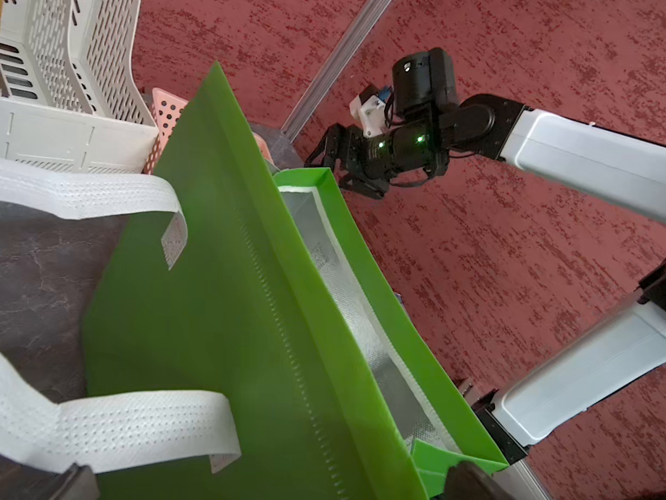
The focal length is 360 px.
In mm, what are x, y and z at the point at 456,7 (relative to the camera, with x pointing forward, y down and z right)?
(817, -452, 236)

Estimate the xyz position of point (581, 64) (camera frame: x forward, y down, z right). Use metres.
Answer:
(0.719, -0.290, 0.407)

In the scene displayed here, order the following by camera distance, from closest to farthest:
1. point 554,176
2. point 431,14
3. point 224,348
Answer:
point 224,348 < point 554,176 < point 431,14

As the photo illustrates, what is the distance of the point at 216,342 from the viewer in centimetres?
16.5

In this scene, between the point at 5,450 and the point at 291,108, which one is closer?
the point at 5,450

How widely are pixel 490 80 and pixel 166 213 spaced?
29.69 inches

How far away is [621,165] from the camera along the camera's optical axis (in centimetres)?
39.1

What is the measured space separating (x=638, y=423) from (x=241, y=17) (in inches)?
38.41

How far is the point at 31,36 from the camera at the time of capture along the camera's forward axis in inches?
19.28

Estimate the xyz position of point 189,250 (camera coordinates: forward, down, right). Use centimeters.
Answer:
(19.3, 0.0, -8.1)

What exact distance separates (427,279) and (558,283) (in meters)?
0.235

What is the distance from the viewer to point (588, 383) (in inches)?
15.93

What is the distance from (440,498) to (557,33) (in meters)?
0.751

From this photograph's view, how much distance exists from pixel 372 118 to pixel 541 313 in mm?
477

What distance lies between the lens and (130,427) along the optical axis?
0.365ft

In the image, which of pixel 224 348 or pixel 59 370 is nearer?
pixel 224 348

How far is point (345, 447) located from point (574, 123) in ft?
1.330

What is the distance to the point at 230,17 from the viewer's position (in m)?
0.694

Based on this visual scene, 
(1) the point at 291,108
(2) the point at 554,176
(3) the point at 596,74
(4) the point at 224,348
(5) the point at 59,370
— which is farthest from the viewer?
(1) the point at 291,108

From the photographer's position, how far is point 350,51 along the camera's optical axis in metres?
0.933

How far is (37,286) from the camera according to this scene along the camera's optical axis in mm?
315

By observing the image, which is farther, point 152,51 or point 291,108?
point 291,108

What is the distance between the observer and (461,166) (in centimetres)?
82.2
